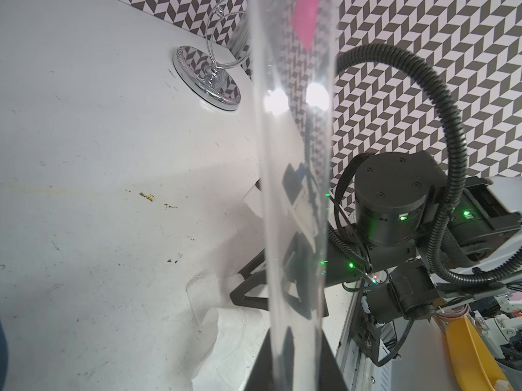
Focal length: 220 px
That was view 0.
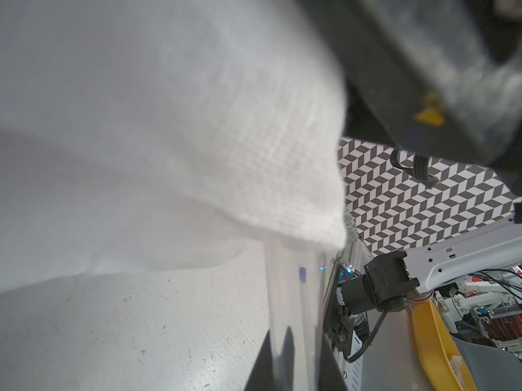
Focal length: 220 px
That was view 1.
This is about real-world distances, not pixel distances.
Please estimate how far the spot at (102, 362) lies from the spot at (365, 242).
About 26.8 inches.
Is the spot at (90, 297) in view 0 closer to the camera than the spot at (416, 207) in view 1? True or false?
True.
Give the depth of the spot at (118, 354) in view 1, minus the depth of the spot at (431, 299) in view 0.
-6.2 inches.
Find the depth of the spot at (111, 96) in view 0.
About 12.9 inches.
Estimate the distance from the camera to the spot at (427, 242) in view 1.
About 23.0 inches.
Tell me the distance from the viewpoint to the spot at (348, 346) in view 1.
About 14.0 inches.
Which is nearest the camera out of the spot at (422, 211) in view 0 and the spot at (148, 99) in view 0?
The spot at (422, 211) in view 0.
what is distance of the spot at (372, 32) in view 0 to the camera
About 21.7 inches.
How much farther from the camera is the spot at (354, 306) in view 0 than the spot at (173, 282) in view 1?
6.9 inches.
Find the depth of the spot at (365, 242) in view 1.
About 26.5 inches.
